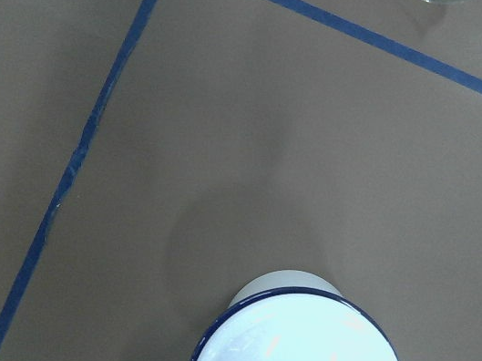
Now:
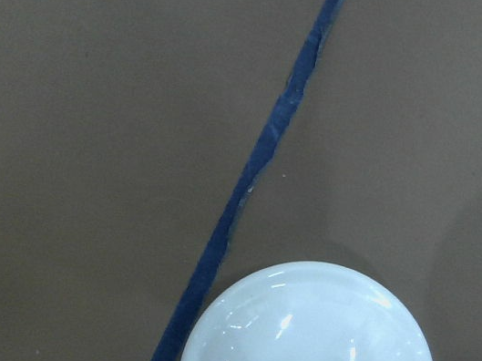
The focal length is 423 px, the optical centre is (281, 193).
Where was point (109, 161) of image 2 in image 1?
out of view
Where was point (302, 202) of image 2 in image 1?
[92, 212]
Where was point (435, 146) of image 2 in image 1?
[172, 175]
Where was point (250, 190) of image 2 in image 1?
[57, 205]
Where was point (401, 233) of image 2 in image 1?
[153, 229]
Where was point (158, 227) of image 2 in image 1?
[6, 230]
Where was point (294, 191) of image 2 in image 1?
[87, 206]
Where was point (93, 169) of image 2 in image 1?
out of view
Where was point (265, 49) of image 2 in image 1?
[68, 122]
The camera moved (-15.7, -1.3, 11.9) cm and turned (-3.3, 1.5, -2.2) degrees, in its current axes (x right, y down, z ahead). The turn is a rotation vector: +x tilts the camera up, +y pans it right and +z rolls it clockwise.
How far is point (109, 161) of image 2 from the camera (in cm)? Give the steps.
In image 1: out of view, so can't triangulate
Estimated depth ~ 18.6 cm
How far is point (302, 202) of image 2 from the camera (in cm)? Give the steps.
In image 1: (92, 212)
Lens distortion: small
With the camera's turn undone = (92, 212) rotated by (3.3, -1.5, 2.2) degrees = (79, 180)
Disparity in x = 79 - 302 = -223 px
Pixels from centre = 79 - 281 = -202 px
Depth = (focal length * move right - pixels from centre * move ahead) / disparity = (423 * (-15.7) - (-202) * 11.9) / (-223) = (-6641.1 - (-2403.8)) / (-223) = -4237.3 / (-223) = 19.0 cm
